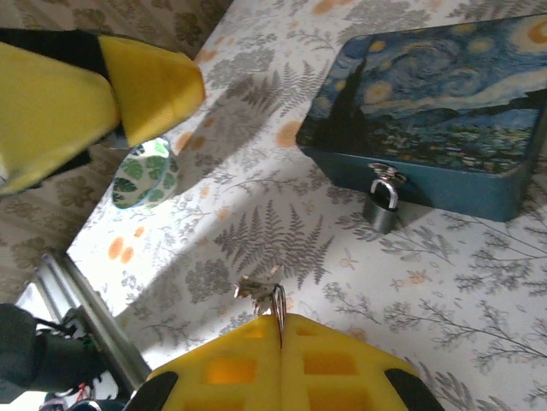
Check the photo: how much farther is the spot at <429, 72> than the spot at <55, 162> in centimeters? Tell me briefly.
By about 14.6 centimeters.
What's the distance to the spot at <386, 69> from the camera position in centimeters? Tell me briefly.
The camera is 27.9 centimeters from the spot at <386, 69>.
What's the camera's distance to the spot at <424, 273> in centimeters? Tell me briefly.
I'd estimate 26.5 centimeters.
